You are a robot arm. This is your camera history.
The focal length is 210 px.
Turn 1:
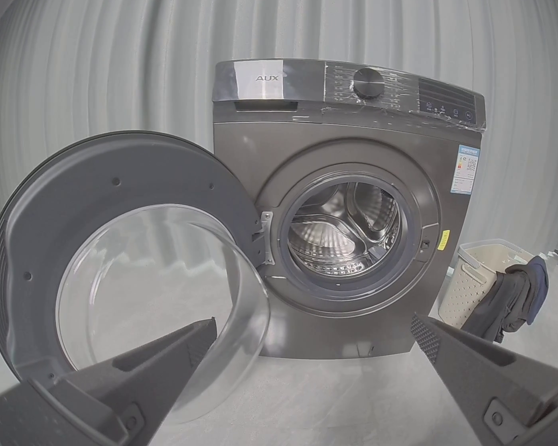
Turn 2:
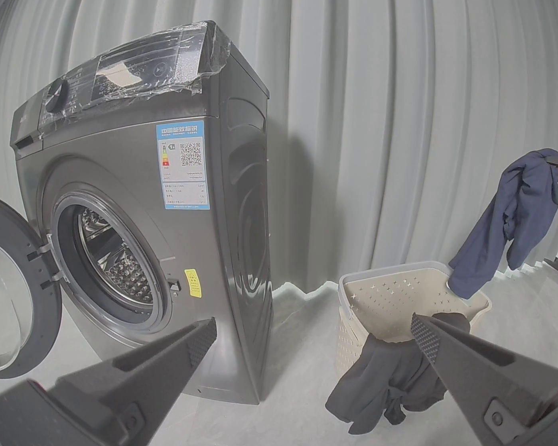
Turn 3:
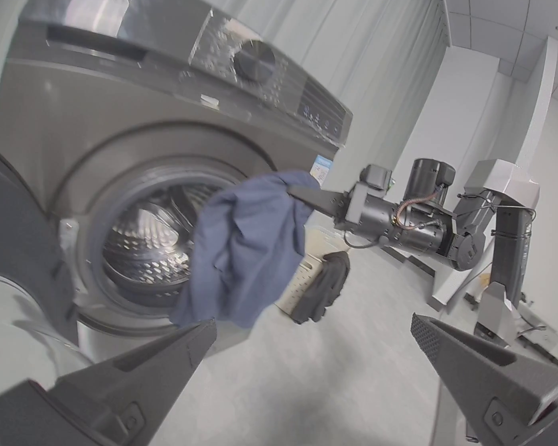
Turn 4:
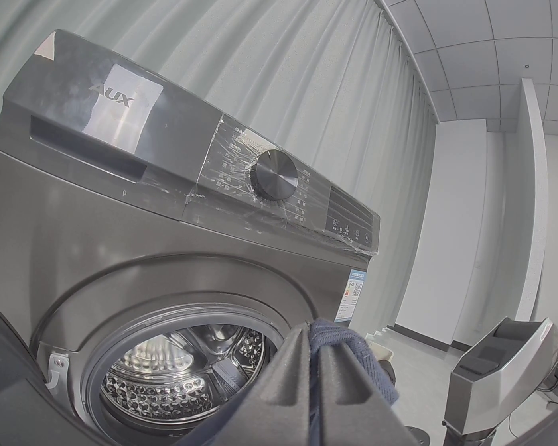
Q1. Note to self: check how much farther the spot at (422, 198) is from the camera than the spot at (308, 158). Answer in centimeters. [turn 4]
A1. 104.7 cm.

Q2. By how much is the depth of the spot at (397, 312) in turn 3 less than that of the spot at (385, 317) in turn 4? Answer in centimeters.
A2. 58.4 cm.

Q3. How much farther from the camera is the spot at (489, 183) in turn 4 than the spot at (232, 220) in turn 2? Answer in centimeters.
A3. 137.6 cm.

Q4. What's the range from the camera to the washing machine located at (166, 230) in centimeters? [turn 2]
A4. 28.6 cm.

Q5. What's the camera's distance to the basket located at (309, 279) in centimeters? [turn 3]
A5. 82.4 cm.

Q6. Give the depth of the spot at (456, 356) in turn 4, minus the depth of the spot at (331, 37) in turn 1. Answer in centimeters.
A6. 76.4 cm.

